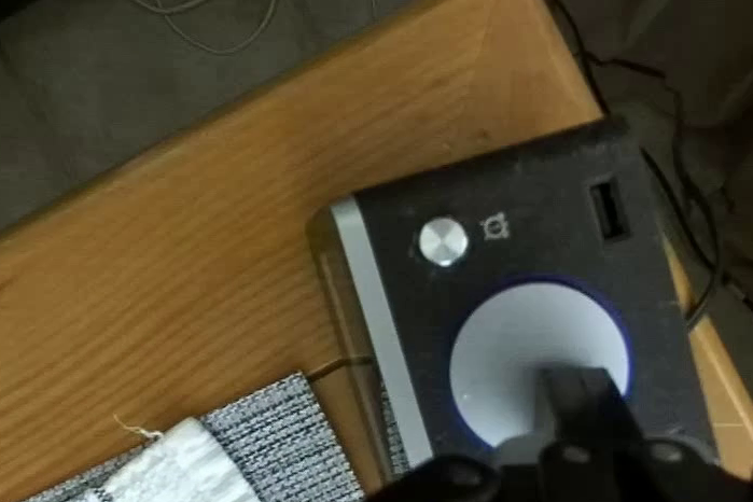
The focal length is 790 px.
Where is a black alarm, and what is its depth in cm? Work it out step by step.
Position in the image: (539, 253)
Opposite edges: (377, 361), (671, 274)
Apparent size = √((671 − 377)² + (361 − 274)²) = 307 px
True size ≈ 6.6 cm
Depth = focal length × true size ÷ apparent size = 790 × 6.6 ÷ 307 = 17.0 cm
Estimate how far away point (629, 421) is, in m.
0.14
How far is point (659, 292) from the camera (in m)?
0.17
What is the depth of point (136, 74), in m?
0.87
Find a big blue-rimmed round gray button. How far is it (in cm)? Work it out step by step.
Position in the image: (512, 351)
Opposite edges: (451, 391), (610, 316)
Apparent size = √((610 − 451)² + (391 − 316)²) = 176 px
True size ≈ 3.8 cm
Depth = focal length × true size ÷ apparent size = 790 × 3.8 ÷ 176 = 17.1 cm
